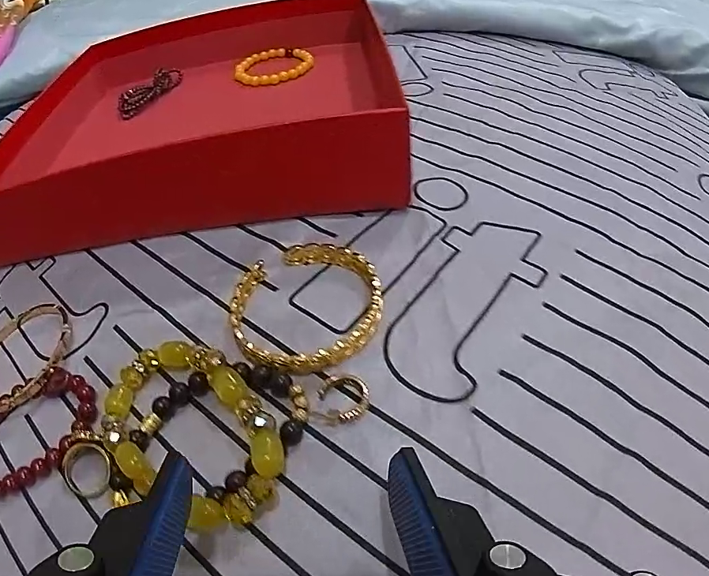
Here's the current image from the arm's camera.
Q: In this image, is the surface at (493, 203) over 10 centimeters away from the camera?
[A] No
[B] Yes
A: [B] Yes
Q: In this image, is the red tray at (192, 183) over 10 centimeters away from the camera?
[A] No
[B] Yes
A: [B] Yes
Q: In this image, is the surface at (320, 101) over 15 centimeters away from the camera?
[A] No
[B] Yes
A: [B] Yes
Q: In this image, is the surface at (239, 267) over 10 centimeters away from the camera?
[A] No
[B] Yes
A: [B] Yes
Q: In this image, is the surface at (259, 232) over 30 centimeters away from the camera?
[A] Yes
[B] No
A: [B] No
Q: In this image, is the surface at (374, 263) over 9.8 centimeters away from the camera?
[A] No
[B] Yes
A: [B] Yes
